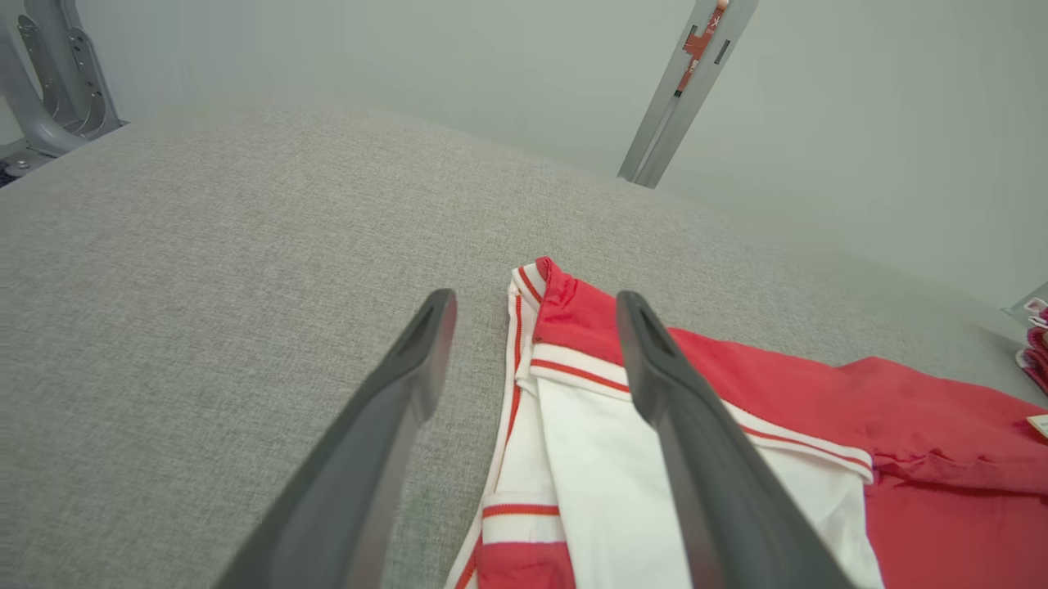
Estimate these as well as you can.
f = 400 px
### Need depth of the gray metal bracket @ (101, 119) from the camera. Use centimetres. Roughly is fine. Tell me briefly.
Estimated at 71cm.

